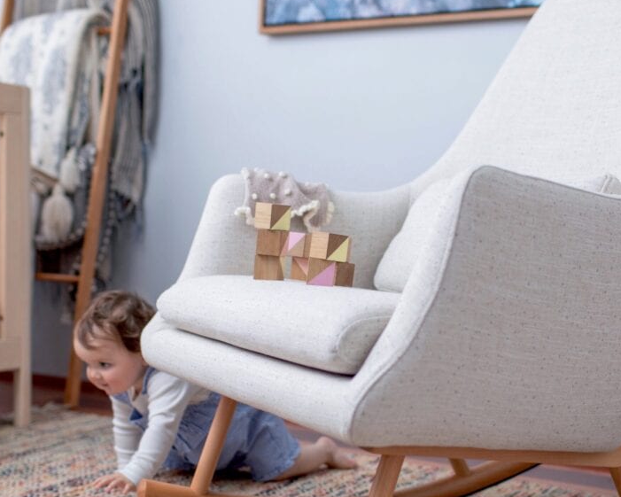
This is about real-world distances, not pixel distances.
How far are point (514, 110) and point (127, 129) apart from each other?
1.33 m

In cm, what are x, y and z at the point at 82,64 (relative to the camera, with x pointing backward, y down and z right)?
(-247, -49, -61)

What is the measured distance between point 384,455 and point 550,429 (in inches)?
7.7

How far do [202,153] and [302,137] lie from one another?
32 centimetres

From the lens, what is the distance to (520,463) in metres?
1.54

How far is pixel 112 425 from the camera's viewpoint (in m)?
2.12

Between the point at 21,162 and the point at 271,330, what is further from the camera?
the point at 21,162

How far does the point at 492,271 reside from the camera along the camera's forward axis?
0.95m

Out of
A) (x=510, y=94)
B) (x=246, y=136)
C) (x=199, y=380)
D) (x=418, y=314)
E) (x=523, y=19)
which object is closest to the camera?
(x=418, y=314)

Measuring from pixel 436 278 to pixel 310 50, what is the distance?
4.86 feet

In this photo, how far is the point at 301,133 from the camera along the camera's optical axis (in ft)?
7.64

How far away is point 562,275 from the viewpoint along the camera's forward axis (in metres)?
1.00

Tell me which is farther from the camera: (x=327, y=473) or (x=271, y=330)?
(x=327, y=473)

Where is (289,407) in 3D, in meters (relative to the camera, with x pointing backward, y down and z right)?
(-1.02, 0.18, -0.02)

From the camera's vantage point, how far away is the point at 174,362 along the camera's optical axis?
1.29 meters

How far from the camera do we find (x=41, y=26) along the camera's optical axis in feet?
8.27

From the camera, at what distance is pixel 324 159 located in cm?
229

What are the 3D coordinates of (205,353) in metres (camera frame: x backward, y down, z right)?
(-1.22, 0.14, -0.14)

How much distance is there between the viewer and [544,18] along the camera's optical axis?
5.07 feet

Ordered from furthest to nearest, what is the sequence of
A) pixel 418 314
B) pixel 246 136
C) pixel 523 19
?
pixel 246 136, pixel 523 19, pixel 418 314

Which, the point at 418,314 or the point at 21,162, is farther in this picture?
the point at 21,162

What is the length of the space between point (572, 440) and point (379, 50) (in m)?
1.34

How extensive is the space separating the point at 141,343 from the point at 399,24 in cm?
109
